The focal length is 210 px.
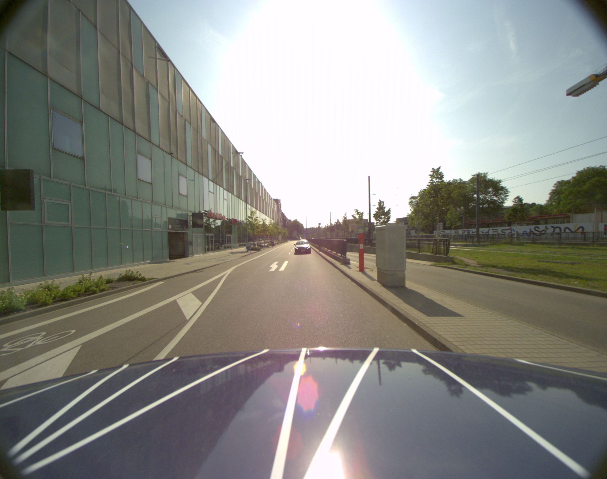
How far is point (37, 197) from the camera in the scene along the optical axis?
907cm

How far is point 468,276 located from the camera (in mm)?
8016

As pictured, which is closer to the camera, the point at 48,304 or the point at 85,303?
the point at 48,304

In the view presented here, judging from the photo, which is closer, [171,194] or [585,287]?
[585,287]

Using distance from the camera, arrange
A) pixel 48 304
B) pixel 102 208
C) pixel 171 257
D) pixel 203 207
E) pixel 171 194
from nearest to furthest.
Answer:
1. pixel 48 304
2. pixel 102 208
3. pixel 171 194
4. pixel 171 257
5. pixel 203 207

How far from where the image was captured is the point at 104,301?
22.3 feet

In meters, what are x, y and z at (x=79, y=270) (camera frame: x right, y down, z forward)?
(-11.38, 1.46, 10.77)

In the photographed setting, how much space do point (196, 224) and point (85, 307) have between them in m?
16.3

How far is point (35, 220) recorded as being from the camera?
29.6ft

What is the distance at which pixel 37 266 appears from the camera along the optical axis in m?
9.07

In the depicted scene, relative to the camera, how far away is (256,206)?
52376 mm

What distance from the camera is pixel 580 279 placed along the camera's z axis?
260 inches

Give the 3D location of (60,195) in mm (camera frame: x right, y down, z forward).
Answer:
(-11390, -2158, 9950)

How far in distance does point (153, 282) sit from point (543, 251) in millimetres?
24451

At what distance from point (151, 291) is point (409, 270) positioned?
1068cm

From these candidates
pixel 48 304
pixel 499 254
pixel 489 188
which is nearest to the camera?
pixel 48 304

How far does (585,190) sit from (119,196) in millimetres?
128945

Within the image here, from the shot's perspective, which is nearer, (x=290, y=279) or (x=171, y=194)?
(x=290, y=279)

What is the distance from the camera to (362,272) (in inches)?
352

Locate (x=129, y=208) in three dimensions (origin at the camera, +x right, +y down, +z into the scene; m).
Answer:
(-11.45, -2.16, 13.93)

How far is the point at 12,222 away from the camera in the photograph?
8.31 metres

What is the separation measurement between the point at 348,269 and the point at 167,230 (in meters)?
15.8

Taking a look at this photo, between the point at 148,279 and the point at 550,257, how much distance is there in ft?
69.1
